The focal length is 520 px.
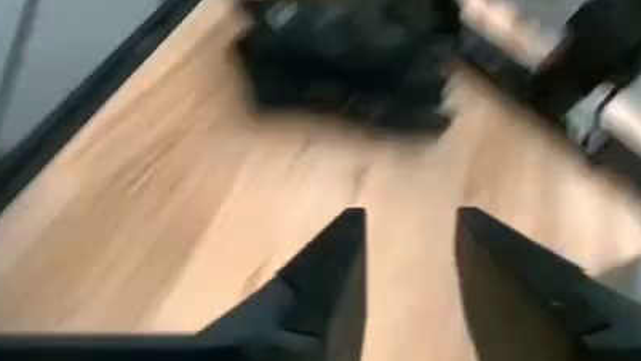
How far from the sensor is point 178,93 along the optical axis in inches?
14.59

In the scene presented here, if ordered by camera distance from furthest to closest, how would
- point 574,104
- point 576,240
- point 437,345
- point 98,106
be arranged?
1. point 574,104
2. point 576,240
3. point 437,345
4. point 98,106

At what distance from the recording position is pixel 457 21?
521 millimetres

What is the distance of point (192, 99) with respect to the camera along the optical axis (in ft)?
1.225

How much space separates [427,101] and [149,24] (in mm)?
243

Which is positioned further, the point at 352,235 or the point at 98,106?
the point at 98,106

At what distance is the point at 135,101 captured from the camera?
0.351 meters

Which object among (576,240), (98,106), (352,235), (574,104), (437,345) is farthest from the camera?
(574,104)

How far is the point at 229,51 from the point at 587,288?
1.235 ft

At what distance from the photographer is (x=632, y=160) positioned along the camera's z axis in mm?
629

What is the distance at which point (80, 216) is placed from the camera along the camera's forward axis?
30.3cm

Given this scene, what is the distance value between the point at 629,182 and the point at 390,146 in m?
0.360

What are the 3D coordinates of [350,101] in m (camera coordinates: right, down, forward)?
(0.025, -0.063, 0.408)

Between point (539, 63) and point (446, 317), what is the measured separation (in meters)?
0.364

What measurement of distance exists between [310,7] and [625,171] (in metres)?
0.461

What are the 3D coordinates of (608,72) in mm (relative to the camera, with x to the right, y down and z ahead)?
(301, -112, 512)

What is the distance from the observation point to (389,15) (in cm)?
43.9

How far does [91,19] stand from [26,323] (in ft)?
0.717

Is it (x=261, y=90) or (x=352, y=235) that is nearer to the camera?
(x=352, y=235)

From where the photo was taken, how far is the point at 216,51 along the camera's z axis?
403 mm

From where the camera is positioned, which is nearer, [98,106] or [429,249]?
[98,106]

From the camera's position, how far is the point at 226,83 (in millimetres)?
394

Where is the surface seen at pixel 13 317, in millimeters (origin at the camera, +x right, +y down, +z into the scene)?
(-149, 66, 268)
